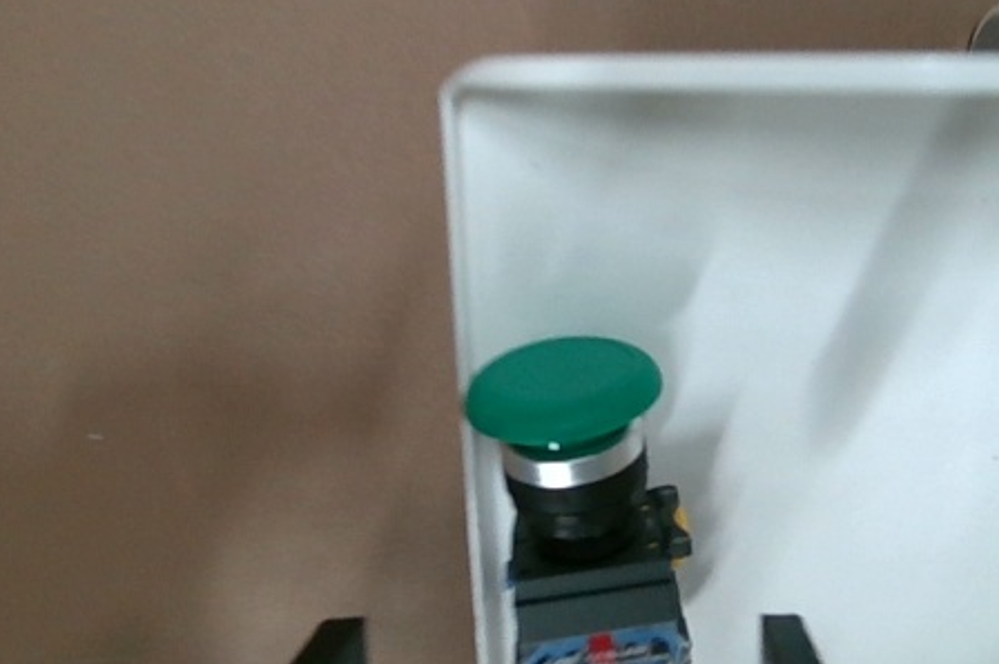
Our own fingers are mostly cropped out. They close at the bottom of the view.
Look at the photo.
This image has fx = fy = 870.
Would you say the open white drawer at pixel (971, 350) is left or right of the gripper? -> right
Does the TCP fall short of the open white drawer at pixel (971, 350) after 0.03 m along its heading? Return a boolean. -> true
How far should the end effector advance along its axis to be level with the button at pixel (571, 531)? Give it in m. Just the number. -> 0.019
